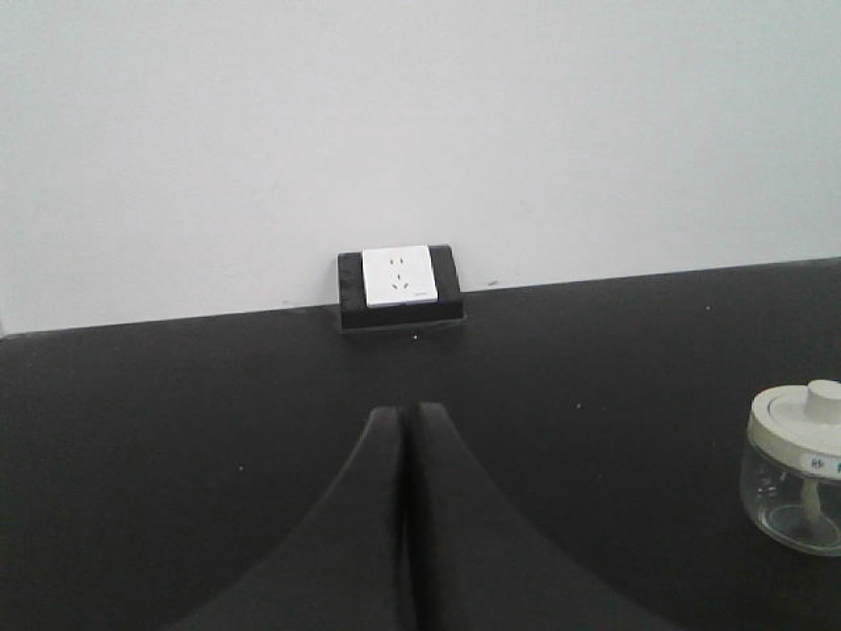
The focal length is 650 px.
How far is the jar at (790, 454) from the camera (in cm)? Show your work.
Actual size ≈ 9.7 cm
Edge pixels: (790, 385), (790, 546)
Size in the image = 546 - 385 = 161 px
Distance from the camera = focal length * actual size / size in the image = 650 * 9.7 / 161 = 39.2 cm
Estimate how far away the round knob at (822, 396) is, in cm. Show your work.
Actual size ≈ 2.4 cm
Edge pixels: (822, 380), (822, 421)
Size in the image = 421 - 380 = 41 px
Distance from the camera = focal length * actual size / size in the image = 650 * 2.4 / 41 = 38.0 cm
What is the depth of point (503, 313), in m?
0.78
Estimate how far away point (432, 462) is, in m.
0.09
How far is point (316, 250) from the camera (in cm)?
81.5
